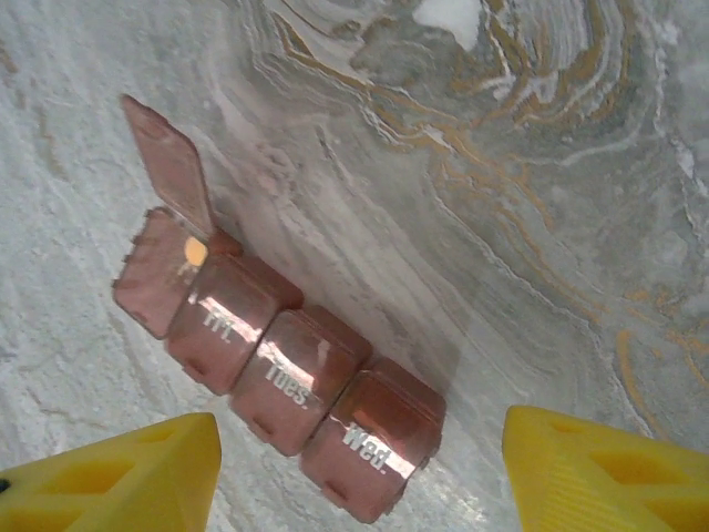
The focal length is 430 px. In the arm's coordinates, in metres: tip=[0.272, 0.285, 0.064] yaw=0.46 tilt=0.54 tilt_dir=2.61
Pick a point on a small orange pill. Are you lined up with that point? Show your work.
Small orange pill: pixel (195, 252)
Spot straight below the gripper: (389, 395)
Error right in the picture ~ -0.062 m
Error up in the picture ~ 0.042 m
Picture right, in the arm's axes = (cos(yaw), sin(yaw)) = (cos(0.46), sin(0.46)) = (0.896, 0.444)
Picture up, in the arm's axes = (-sin(yaw), cos(yaw)) = (-0.444, 0.896)
Move = error right * picture right + error up * picture up = -0.062 * (0.896, 0.444) + 0.042 * (-0.444, 0.896) = (-0.074, 0.010) m
Goal = tip + move = (0.272, 0.285) + (-0.074, 0.010) = (0.198, 0.295) m
Length of the move = sqrt((-0.074)**2 + 0.010**2) = 0.075 m
Lined up (within 0.02 m)? 0.075 >= 0.02, so no
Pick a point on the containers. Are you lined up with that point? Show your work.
Containers: pixel (277, 366)
Spot straight below the gripper: (389, 395)
Error right in the picture ~ -0.033 m
Error up in the picture ~ 0.007 m
Picture right, in the arm's axes = (cos(yaw), sin(yaw)) = (cos(0.46), sin(0.46)) = (0.896, 0.444)
Picture up, in the arm's axes = (-sin(yaw), cos(yaw)) = (-0.444, 0.896)
Move = error right * picture right + error up * picture up = -0.033 * (0.896, 0.444) + 0.007 * (-0.444, 0.896) = (-0.033, -0.008) m
Goal = tip + move = (0.272, 0.285) + (-0.033, -0.008) = (0.239, 0.277) m
Length of the move = sqrt((-0.033)**2 + (-0.008)**2) = 0.034 m
Lined up (within 0.02 m)? 0.034 >= 0.02, so no
